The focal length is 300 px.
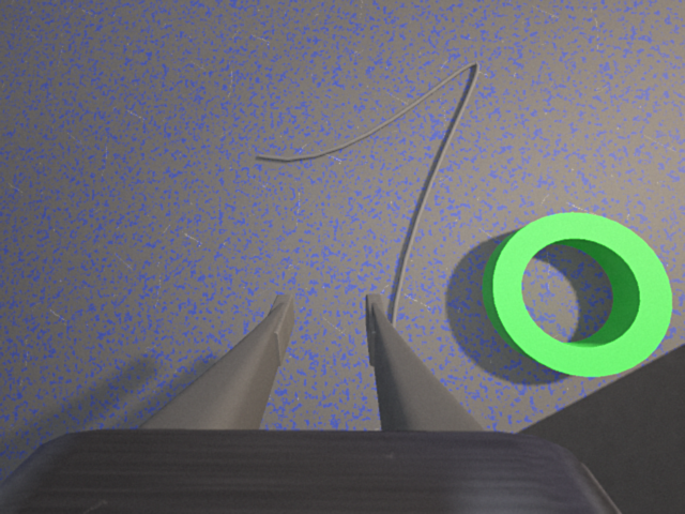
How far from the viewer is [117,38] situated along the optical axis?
32.4cm

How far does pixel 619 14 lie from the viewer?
0.842 feet

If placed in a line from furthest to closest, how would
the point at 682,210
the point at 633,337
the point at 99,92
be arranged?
the point at 99,92, the point at 682,210, the point at 633,337

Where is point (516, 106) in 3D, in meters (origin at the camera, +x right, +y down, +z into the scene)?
(0.150, -0.130, 0.256)

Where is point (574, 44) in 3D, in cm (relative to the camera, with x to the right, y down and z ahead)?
(20.2, -18.5, 25.8)

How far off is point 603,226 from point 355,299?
7.39 inches

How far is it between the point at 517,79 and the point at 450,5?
0.098 m

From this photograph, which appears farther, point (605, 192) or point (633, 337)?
point (605, 192)

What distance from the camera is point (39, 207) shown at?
0.305m

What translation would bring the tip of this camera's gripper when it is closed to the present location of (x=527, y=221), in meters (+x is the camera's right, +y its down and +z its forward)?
(0.157, -0.057, 0.083)

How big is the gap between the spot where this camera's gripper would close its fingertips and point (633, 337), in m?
0.208

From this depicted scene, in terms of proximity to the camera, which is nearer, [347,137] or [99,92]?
[347,137]

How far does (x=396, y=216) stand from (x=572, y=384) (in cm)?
18.3

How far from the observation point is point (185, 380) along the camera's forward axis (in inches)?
10.18

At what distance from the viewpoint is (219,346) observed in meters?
0.259

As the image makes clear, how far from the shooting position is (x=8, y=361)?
28.4 cm

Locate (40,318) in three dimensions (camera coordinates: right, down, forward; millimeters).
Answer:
(-292, 59, 286)

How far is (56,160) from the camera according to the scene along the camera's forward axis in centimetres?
31.1

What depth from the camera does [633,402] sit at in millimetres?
672

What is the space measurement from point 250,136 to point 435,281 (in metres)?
0.217

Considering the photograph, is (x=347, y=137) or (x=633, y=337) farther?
(x=347, y=137)

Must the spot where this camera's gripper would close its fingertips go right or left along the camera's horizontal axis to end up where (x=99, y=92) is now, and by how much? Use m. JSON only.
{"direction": "left", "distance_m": 0.253}

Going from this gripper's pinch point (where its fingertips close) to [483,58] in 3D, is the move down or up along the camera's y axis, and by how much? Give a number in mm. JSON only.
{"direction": "up", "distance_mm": 206}

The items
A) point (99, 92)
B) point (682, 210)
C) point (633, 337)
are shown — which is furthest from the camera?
point (99, 92)

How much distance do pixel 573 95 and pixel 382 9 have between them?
0.627 ft

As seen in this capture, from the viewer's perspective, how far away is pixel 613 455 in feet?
1.876

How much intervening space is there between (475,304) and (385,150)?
0.152 meters
